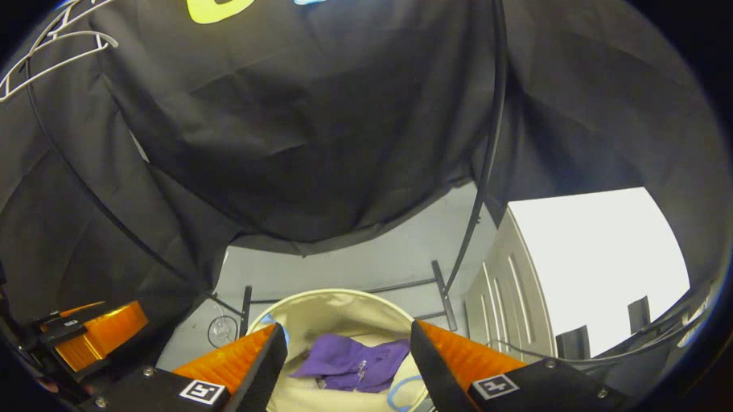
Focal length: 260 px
[request] Depth estimate for point (244,309), please. I need it in cm. Digits only.
[reply] 89.2
[request] I'm wondering how far point (244,309) is from point (282,115). I need it in cm. Digits only.
[reply] 86.4
[request] Estimate the true distance between point (369,136) and point (402,170). I need it in cm. Digits only.
[reply] 22.5
[request] How far do you reckon point (240,33) is from point (520,165) in cm? Digits only.
[reply] 124.2
[request] How far off is point (402,170) from whoever took this picture in cm? Digits only.
[reply] 102.9
[request] Which is closer to where the photo was taken from, point (520,165) or point (240,33)?
[reply] point (240,33)
[request] What's the z-distance of point (282,115) from the camera in cm? Digits only.
[reply] 78.7
[request] Given 50 centimeters, is point (166,184) nearer the camera than that?
[reply] no
